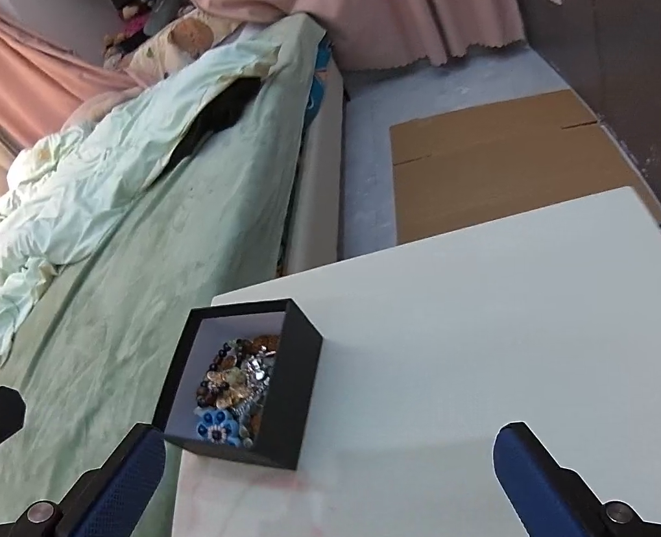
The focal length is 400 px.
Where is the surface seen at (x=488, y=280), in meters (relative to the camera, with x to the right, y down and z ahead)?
(0.120, 0.007, 0.290)

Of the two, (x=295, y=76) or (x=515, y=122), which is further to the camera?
(x=515, y=122)

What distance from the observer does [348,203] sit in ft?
3.745

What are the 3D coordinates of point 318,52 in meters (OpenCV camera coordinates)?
(-0.037, -0.726, 1.202)

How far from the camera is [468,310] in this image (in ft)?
0.924

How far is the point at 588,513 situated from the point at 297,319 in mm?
242

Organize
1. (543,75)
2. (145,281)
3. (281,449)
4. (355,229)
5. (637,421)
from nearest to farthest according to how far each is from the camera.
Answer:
(637,421) → (281,449) → (145,281) → (355,229) → (543,75)

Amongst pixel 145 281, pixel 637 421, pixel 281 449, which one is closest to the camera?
pixel 637 421

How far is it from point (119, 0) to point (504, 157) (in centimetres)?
205.4

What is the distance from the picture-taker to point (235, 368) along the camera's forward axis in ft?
1.009

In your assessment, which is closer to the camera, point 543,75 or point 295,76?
point 295,76

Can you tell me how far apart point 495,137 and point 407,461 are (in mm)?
1072

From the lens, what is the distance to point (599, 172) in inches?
32.62

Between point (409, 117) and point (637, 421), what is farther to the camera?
point (409, 117)

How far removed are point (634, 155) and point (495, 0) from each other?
0.842m

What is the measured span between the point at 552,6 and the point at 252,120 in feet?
3.415

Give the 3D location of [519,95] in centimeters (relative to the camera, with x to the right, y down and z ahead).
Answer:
(63.1, -60.2, 115.8)

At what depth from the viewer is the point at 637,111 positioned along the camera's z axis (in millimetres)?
682

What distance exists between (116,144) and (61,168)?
25.4 centimetres

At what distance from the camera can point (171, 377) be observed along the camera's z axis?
0.949 feet

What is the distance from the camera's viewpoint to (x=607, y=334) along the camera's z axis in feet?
0.721

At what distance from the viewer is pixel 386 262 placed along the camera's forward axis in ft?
1.134

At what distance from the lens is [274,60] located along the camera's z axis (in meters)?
0.803
